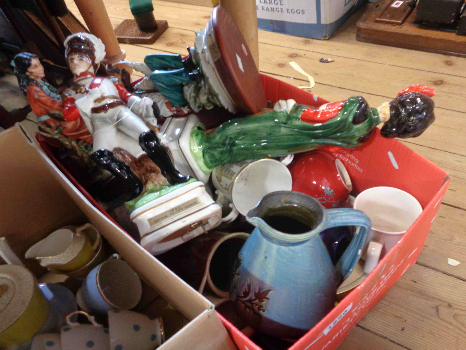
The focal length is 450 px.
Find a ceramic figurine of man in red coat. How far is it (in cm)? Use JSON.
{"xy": [111, 115], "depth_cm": 43.0}
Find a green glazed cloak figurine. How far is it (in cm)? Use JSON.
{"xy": [311, 128], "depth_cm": 44.9}
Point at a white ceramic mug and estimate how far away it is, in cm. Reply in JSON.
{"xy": [386, 219], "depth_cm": 48.8}
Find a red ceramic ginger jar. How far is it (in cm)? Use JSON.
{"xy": [321, 178], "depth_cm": 47.9}
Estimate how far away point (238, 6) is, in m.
0.52
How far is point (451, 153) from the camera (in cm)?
57.6
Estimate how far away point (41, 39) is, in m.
0.61
